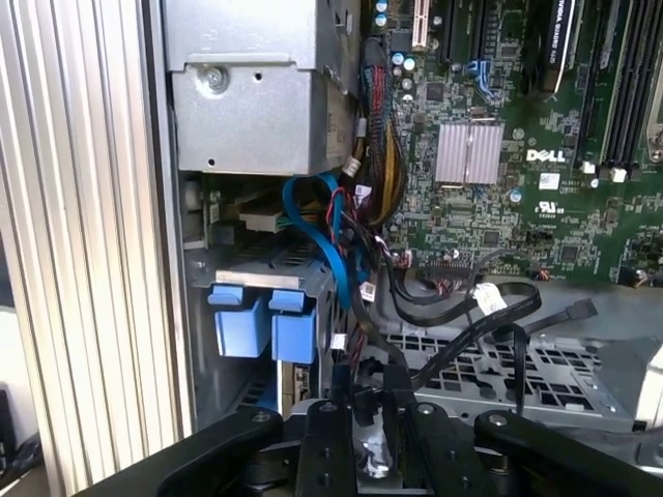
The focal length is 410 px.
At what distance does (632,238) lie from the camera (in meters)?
0.297

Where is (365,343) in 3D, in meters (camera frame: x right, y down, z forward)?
(0.026, 0.072, 0.328)

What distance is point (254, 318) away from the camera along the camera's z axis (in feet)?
0.699

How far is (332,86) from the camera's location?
0.207 m

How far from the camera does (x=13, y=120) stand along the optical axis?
1.259 feet

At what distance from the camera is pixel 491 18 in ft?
0.893

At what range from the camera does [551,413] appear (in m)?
0.255

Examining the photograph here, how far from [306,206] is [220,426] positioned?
7.14 inches

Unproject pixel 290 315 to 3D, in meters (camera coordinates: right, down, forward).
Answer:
(-0.021, 0.031, 0.208)

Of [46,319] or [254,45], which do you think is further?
[46,319]

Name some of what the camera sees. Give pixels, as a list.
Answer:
- blue flat cable (322, 243)
- thin black disk wire (516, 332)

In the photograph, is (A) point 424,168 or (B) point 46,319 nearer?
(A) point 424,168

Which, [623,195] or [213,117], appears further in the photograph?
[623,195]

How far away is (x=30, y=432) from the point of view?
2.048 ft

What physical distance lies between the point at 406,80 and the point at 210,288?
0.198 metres

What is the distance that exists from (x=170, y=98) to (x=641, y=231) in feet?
1.057

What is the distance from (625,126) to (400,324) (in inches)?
8.51

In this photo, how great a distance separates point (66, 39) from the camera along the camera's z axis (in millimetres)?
353
